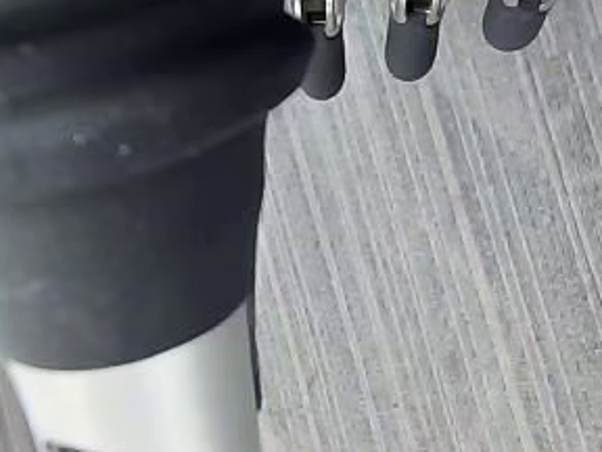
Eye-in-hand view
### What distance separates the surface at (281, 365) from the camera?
88.6cm, roughly.

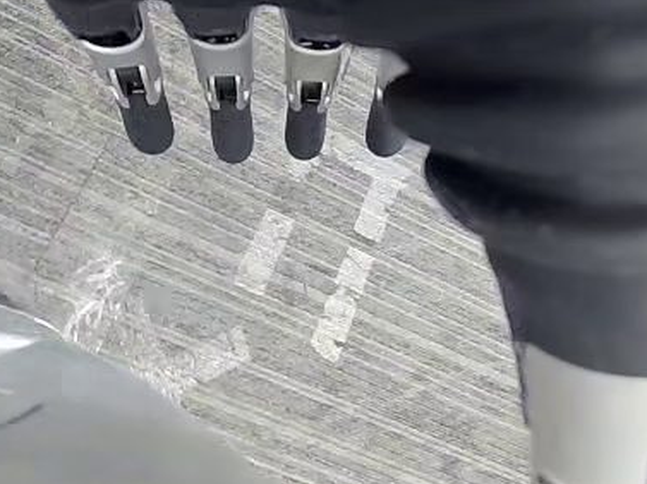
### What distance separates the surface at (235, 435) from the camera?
56.5cm, roughly.

